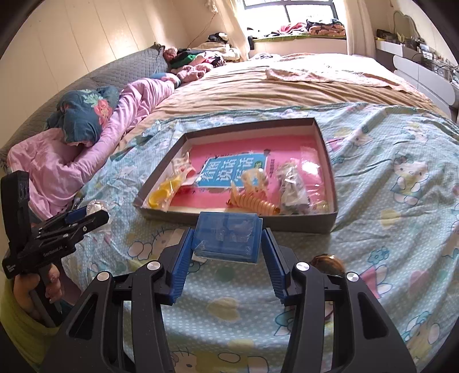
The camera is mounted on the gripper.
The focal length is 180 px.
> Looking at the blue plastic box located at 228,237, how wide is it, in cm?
4.2 cm
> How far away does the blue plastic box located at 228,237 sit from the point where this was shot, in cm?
10.4 cm
